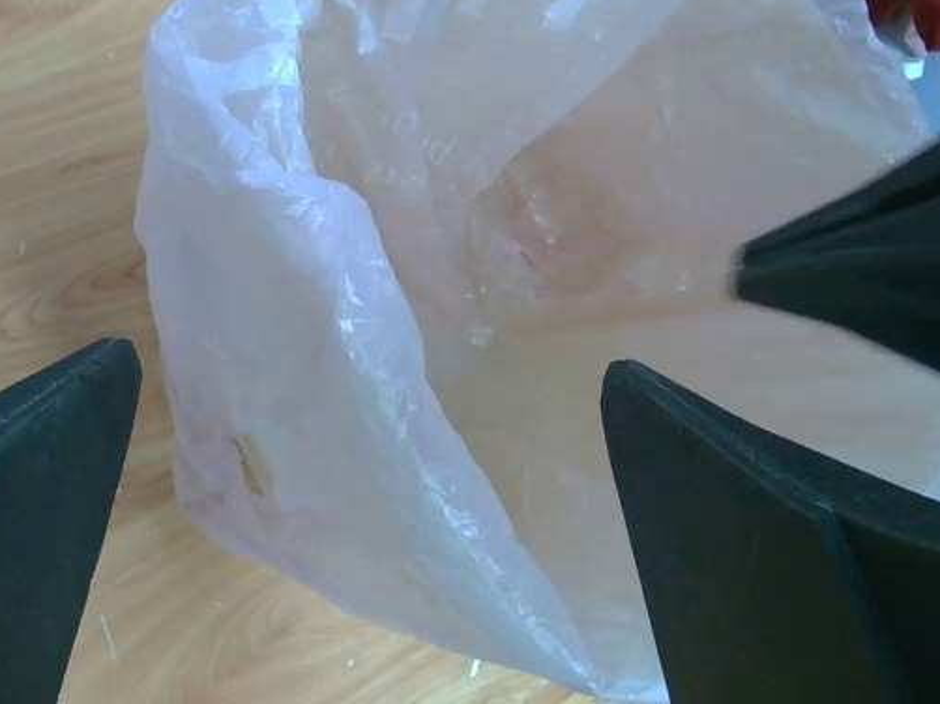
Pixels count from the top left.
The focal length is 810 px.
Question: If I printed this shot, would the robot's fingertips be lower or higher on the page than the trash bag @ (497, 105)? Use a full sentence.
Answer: The robot's fingertips are lower in the shot.

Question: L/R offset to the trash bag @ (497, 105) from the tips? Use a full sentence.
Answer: Taken left-right from the claw, the trash bag is located 45mm right.

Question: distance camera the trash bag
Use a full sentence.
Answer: The trash bag lies at roughly 299mm from the camera.

